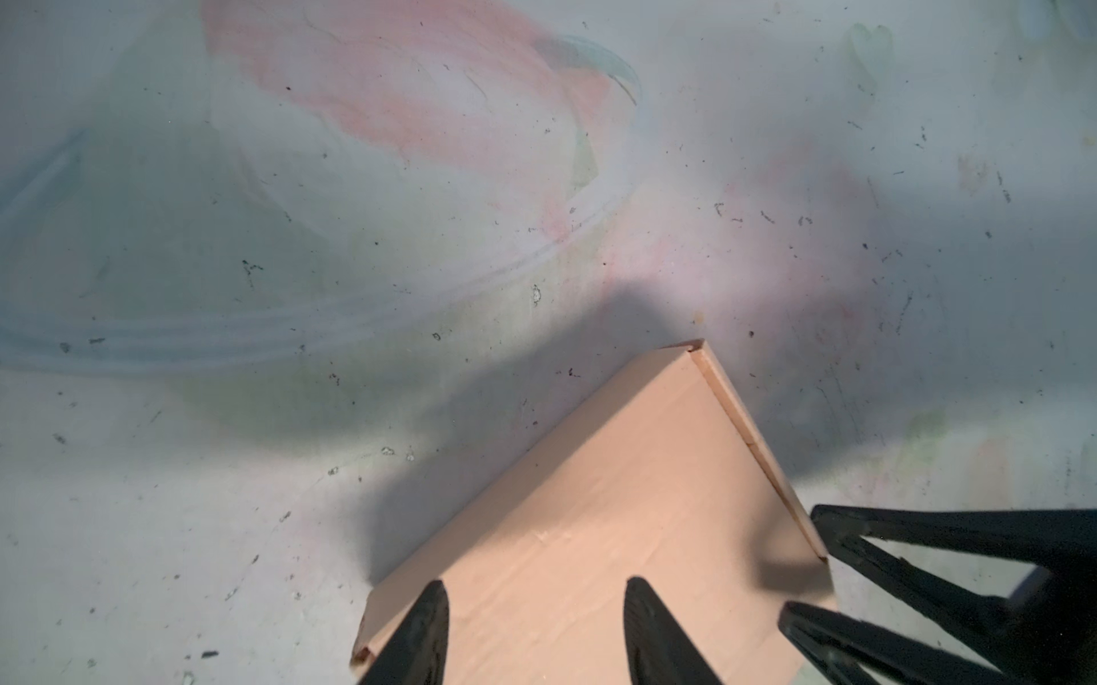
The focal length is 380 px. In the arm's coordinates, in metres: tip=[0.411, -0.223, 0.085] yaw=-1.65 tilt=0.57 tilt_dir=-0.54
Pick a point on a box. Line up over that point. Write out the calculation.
Box: pixel (653, 491)
Spot straight below the gripper: (503, 547)
Offset right in the picture ≈ 0.055 m
Offset up in the picture ≈ 0.012 m
Picture right, in the arm's axes = (cos(yaw), sin(yaw)) = (cos(-1.65), sin(-1.65)) = (-0.079, -0.997)
Picture up, in the arm's axes = (-sin(yaw), cos(yaw)) = (0.997, -0.079)
Move = offset right * picture right + offset up * picture up = 0.055 * (-0.079, -0.997) + 0.012 * (0.997, -0.079) = (0.008, -0.056) m
New position = tip + move = (0.411, -0.223) + (0.008, -0.056) = (0.419, -0.279) m
Distance to move = sqrt(0.008^2 + (-0.056)^2) = 0.057 m
Lined up already (within 0.02 m)? 0.057 >= 0.02, so no
